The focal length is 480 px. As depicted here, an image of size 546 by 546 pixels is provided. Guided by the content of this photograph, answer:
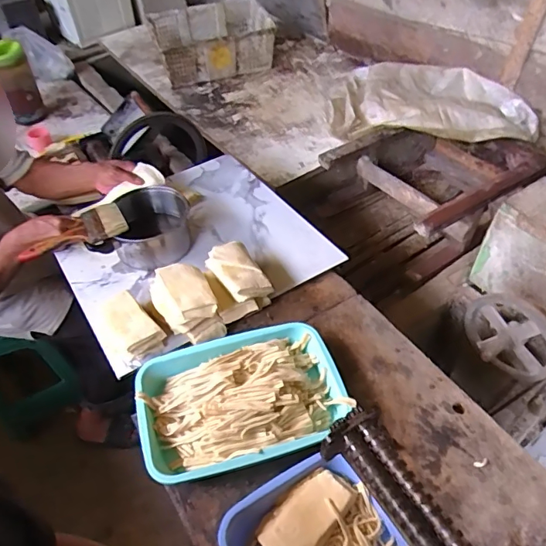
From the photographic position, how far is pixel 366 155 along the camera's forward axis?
1.582m

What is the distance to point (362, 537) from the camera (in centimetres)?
59.2

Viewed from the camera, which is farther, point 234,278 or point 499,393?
point 499,393

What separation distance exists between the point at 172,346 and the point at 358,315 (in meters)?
0.340

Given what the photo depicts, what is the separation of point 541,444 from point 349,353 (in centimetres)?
109.3

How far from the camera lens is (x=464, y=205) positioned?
1293 mm

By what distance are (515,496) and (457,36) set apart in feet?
5.350

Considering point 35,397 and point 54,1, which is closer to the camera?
point 35,397

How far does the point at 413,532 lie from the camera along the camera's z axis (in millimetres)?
397

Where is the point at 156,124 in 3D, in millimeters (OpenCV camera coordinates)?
(-278, -347, 1171)

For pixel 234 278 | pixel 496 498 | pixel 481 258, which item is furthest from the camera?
pixel 481 258

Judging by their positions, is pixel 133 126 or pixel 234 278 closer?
pixel 234 278

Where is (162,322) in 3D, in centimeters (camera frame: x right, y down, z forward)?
(-20.0, 9.2, 85.7)

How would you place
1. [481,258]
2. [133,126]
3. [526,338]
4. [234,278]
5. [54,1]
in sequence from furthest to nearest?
1. [54,1]
2. [133,126]
3. [481,258]
4. [526,338]
5. [234,278]

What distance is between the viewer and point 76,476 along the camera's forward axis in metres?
1.526

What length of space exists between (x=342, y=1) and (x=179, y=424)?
1.977 meters

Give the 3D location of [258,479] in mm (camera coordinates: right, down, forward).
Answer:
(-21, 296, 658)

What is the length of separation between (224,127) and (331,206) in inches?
19.16

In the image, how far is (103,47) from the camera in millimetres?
2117

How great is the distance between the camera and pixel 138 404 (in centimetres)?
70.9

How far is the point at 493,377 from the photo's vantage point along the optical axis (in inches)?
44.76

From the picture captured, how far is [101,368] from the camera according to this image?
1441 mm
